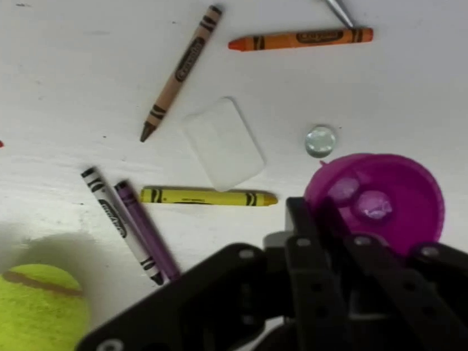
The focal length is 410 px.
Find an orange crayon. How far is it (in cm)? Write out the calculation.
Location: (338, 37)
Edges: (228, 45), (373, 34)
Size in the image = √((373 − 228)² + (45 − 34)²) = 145 px
True size ≈ 9.0 cm
Distance from the camera = focal length × true size / size in the image = 410 × 9.0 / 145 = 25.4 cm
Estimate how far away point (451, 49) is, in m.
0.268
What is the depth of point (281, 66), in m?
0.260
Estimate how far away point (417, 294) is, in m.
0.095
